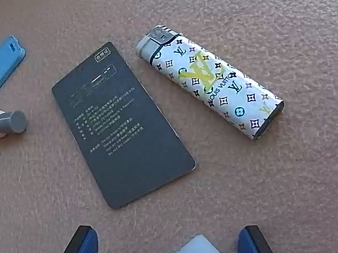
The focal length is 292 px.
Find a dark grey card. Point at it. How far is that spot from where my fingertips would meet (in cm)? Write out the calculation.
Where the fingertips would meet: pixel (168, 236), depth ≈ 12.9 cm
Dark grey card: pixel (122, 123), depth ≈ 15.4 cm
Ahead = object depth - fingertip depth = 15.4 - 12.9 = 2.5 cm
Right of the fingertips ≈ -2.4 cm
Down from the fingertips ≈ -5.4 cm
Total distance = √(ahead² + right² + down²) = √(2.5² + (-2.4)² + (-5.4)²) = 6.4 cm
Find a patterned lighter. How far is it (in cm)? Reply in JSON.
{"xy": [210, 81], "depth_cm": 13.2}
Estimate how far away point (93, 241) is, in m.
0.111
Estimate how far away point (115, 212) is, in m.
0.146
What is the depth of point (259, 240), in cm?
10.5
